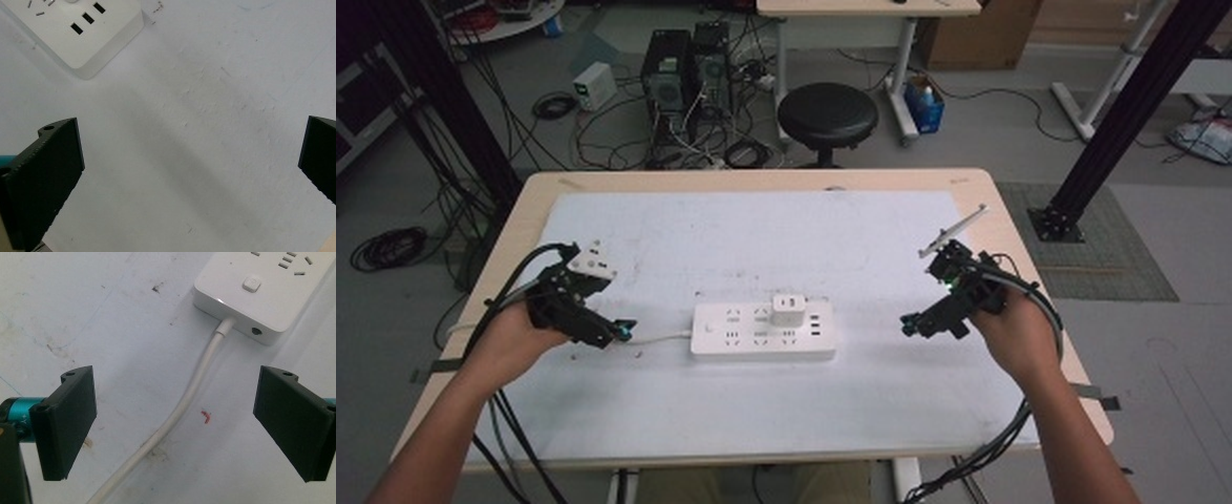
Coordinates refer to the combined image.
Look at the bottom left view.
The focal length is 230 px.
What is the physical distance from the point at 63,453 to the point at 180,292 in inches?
7.68

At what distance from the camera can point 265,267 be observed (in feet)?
0.63

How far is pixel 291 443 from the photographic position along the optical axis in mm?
88

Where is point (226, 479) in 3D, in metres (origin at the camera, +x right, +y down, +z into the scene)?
(0.047, 0.082, 0.186)

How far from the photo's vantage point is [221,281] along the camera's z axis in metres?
0.19

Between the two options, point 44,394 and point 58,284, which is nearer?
point 44,394

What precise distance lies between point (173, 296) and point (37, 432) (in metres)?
0.19

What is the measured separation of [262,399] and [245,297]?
0.11m

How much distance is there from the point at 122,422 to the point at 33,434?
0.14 m

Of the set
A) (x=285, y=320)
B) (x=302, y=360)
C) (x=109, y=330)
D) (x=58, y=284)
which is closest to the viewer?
(x=285, y=320)

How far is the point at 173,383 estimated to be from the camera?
20.8 cm

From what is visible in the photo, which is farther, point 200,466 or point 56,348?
point 56,348

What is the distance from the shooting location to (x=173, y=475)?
0.19 metres

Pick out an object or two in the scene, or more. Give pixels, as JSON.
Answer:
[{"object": "cable", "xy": [180, 414]}]

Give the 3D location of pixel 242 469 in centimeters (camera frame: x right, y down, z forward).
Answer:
(6.0, 7.3, 18.6)

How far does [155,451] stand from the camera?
0.645 ft

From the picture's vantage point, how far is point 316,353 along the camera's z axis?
0.20m

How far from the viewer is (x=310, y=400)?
0.08 m
